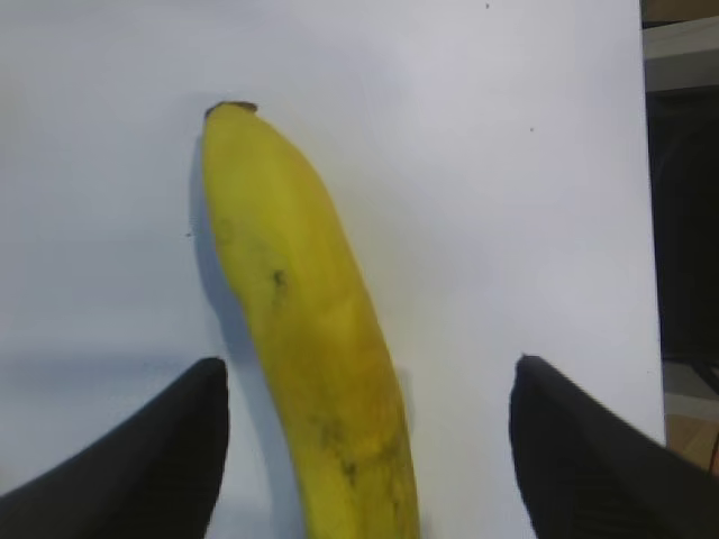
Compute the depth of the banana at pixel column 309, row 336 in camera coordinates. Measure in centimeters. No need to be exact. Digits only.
13
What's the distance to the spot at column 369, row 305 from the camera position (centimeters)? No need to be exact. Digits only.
15
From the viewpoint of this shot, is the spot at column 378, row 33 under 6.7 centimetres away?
no
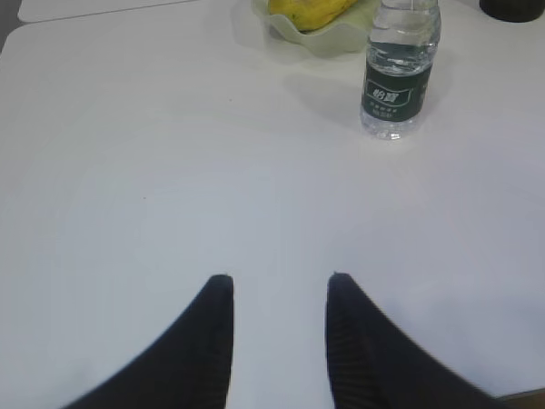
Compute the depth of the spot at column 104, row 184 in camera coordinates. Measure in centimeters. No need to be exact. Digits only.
44
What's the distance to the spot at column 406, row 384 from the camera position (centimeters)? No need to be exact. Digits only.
7
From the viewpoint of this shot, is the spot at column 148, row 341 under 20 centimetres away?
no
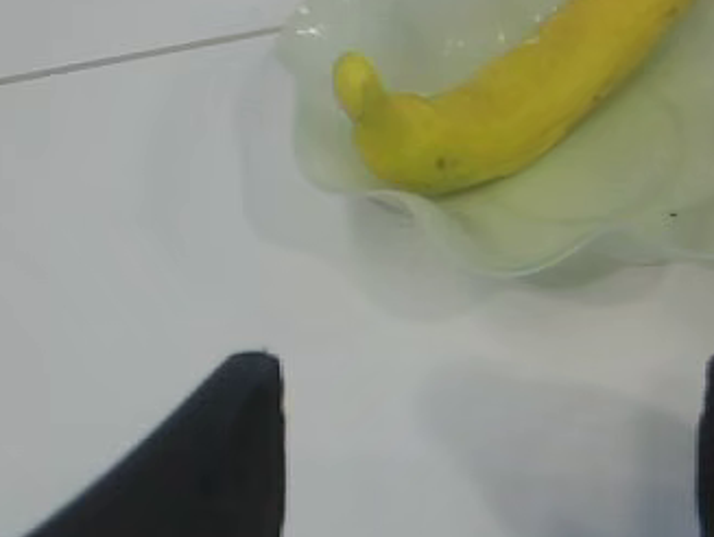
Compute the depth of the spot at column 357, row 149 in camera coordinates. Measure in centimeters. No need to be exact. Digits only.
37
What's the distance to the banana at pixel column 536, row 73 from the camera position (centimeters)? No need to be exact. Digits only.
40
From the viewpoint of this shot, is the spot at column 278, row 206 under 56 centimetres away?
yes
